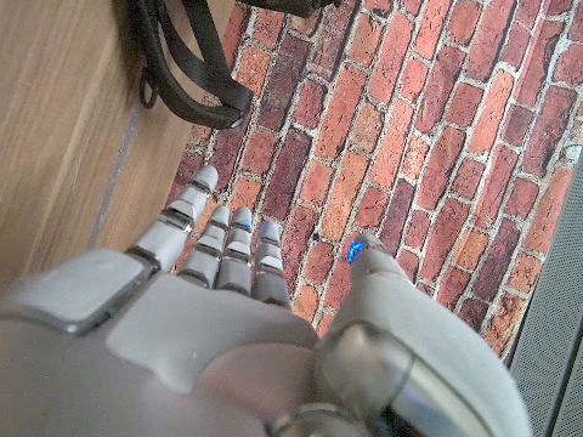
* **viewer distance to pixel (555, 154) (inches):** 27.6
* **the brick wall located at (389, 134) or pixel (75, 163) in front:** pixel (75, 163)
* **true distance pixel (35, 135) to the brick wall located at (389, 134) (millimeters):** 622
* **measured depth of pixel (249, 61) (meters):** 0.567
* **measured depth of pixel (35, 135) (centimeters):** 16.0
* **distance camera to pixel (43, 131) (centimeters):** 16.4
